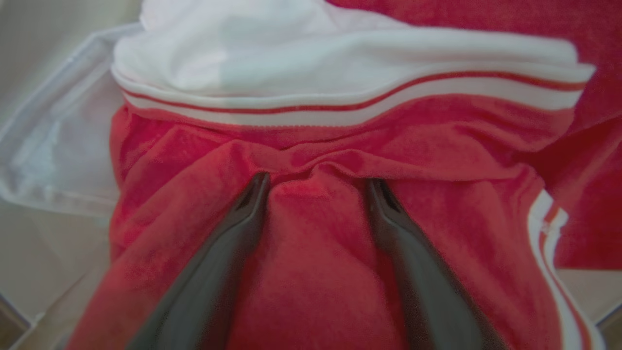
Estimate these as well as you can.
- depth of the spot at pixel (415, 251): 6.9 cm.
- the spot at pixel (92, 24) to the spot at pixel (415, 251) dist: 25.2 cm.
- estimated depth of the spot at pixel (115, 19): 16.6 cm.
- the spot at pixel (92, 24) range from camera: 16.5 cm.
